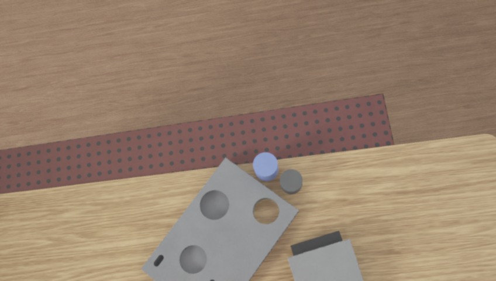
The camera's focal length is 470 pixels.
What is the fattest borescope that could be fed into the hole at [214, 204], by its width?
36 mm
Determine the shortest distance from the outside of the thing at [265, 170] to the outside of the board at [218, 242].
5 mm
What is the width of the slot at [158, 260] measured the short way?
7 mm
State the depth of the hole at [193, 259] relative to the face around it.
8 mm
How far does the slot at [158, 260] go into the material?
11 mm
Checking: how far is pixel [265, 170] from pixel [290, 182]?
33 mm
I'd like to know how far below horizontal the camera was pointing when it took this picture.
73°
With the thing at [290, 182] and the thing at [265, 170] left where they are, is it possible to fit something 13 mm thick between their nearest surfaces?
no
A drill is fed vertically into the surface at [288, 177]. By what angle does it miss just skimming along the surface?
90°
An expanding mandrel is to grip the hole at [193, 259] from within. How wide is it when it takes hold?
33 mm
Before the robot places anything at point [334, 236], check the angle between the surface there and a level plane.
0°
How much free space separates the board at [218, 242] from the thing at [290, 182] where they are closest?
9 mm
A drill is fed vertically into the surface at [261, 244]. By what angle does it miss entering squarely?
0°
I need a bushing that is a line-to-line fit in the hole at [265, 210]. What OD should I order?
32 mm
